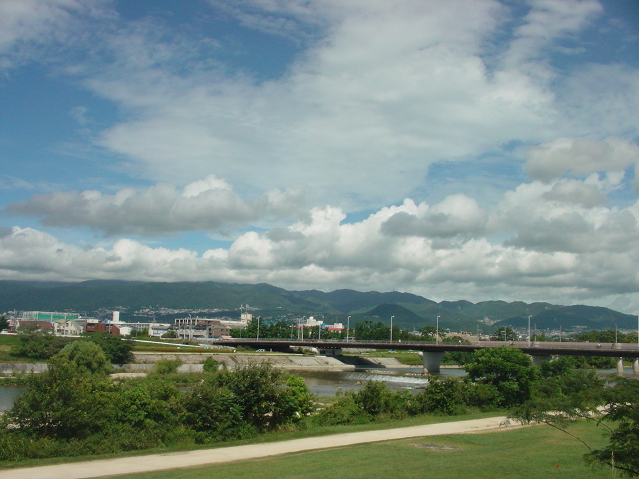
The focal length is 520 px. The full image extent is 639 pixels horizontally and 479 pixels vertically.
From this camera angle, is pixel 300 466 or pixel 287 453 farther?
pixel 287 453

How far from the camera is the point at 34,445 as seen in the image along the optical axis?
78.3ft

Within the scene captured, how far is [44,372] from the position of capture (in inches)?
1046

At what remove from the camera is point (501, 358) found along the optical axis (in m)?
48.2

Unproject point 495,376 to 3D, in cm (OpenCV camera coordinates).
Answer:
(1634, 1274, 4866)

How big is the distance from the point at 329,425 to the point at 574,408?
862 inches

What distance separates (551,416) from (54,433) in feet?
73.4

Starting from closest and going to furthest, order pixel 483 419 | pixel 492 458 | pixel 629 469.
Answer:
pixel 629 469 → pixel 492 458 → pixel 483 419

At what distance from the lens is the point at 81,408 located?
2581cm

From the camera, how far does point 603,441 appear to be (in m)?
28.4

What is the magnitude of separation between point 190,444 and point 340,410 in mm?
12728

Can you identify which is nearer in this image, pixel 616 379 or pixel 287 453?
pixel 616 379

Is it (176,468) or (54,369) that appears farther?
(54,369)

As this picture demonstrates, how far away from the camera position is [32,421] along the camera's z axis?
25.2 metres

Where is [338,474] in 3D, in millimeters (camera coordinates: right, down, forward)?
(720, 8893, 19797)

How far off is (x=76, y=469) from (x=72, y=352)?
64.1m

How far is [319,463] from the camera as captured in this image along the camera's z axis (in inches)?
861

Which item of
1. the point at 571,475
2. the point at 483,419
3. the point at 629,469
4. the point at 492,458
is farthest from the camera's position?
the point at 483,419

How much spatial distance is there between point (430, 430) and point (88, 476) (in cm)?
2133

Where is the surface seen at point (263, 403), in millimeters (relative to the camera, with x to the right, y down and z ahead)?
(-3404, 9984, 31875)

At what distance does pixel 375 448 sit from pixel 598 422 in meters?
13.3

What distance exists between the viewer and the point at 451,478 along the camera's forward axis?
19234 millimetres

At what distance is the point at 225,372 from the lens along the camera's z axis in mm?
35062
